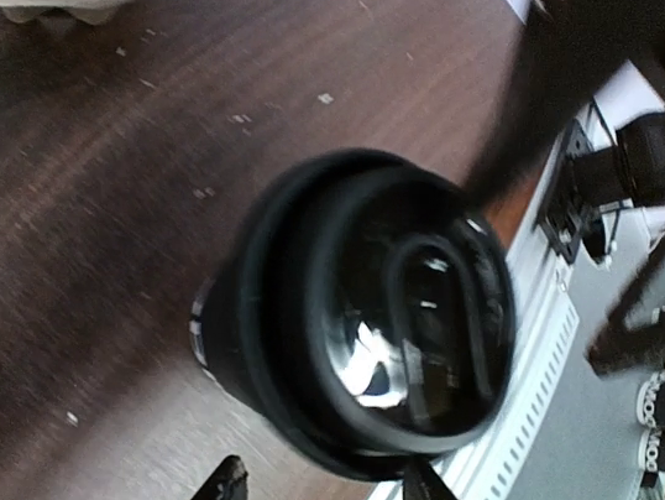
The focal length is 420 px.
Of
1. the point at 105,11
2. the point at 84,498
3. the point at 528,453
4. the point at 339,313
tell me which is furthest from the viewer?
the point at 528,453

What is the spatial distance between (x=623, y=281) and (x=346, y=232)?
0.534 m

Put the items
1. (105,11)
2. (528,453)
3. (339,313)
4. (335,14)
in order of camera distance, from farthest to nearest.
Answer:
(528,453)
(335,14)
(105,11)
(339,313)

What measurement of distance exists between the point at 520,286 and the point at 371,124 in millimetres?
181

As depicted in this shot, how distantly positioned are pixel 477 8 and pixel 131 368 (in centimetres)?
45.8

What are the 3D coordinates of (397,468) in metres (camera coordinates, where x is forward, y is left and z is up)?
(0.090, -0.016, -0.052)

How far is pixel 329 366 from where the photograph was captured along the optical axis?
78 mm

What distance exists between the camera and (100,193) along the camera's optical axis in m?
0.170

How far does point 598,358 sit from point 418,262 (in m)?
0.064

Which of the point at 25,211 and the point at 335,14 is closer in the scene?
the point at 25,211

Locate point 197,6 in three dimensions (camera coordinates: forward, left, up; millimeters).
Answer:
(211, 80, 145)

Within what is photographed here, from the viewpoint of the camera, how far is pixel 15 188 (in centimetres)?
14.8

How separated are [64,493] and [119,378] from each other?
62 millimetres

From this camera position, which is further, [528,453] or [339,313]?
[528,453]

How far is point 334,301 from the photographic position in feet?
0.269

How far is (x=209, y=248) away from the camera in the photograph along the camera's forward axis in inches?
7.65

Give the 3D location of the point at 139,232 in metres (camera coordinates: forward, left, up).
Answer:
(0.177, 0.089, 0.009)

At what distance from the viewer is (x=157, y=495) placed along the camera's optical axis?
6.19 inches

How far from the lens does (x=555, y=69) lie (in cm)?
6.4

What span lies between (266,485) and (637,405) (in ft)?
1.771

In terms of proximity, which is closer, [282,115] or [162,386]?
[162,386]

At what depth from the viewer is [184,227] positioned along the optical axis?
0.189 metres

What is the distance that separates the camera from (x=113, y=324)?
164 millimetres
